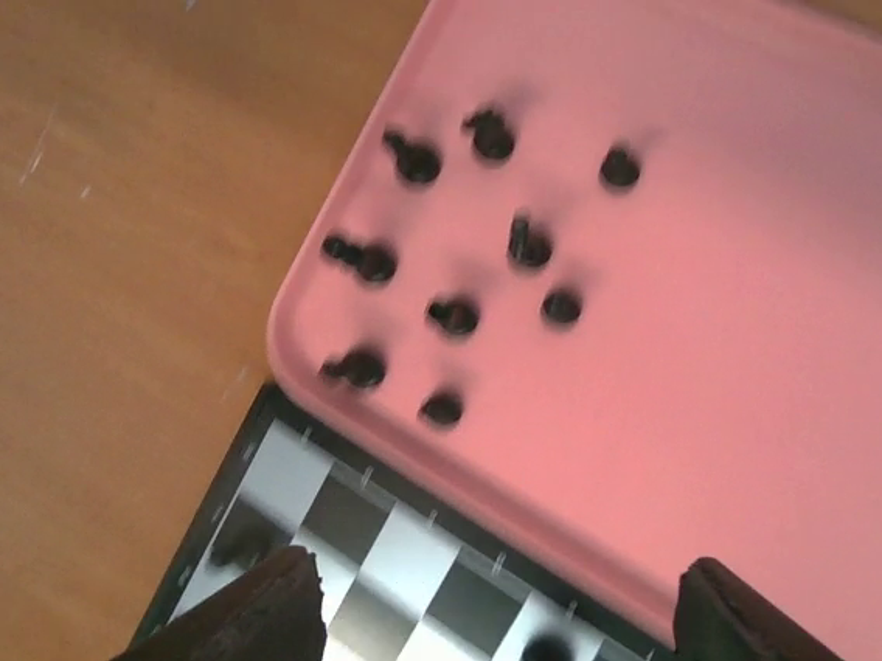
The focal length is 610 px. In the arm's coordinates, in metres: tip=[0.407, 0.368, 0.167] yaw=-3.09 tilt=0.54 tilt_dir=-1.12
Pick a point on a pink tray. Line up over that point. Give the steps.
Pink tray: at (764, 399)
Spot straight below the gripper: (592, 475)
Error right in the image ≈ 0.064 m
Error up in the image ≈ 0.030 m
Image right, in the arm's axes = (cos(yaw), sin(yaw)) = (cos(-3.09), sin(-3.09)) = (-0.999, -0.052)
Image up, in the arm's axes = (-sin(yaw), cos(yaw)) = (0.052, -0.999)
Move = error right × image right + error up × image up = 0.064 × (-0.999, -0.052) + 0.030 × (0.052, -0.999) = (-0.062, -0.033) m
Target = tip + move = (0.407, 0.368) + (-0.062, -0.033) = (0.345, 0.335) m
Distance to move = √((-0.062)² + (-0.033)²) = 0.070 m
Lined up before moving (within 0.02 m)? 0.070 ≥ 0.02, so no
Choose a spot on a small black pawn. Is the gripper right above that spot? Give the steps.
Small black pawn: at (420, 162)
Spot straight below the gripper: (592, 475)
Error right in the image ≈ -0.069 m
Error up in the image ≈ 0.127 m
Image right, in the arm's axes = (cos(yaw), sin(yaw)) = (cos(-3.09), sin(-3.09)) = (-0.999, -0.052)
Image up, in the arm's axes = (-sin(yaw), cos(yaw)) = (0.052, -0.999)
Move = error right × image right + error up × image up = -0.069 × (-0.999, -0.052) + 0.127 × (0.052, -0.999) = (0.076, -0.123) m
Target = tip + move = (0.407, 0.368) + (0.076, -0.123) = (0.483, 0.245) m
Distance to move = √(0.076² + (-0.123)²) = 0.145 m
Lined up (within 0.02 m)? 0.145 ≥ 0.02, so no
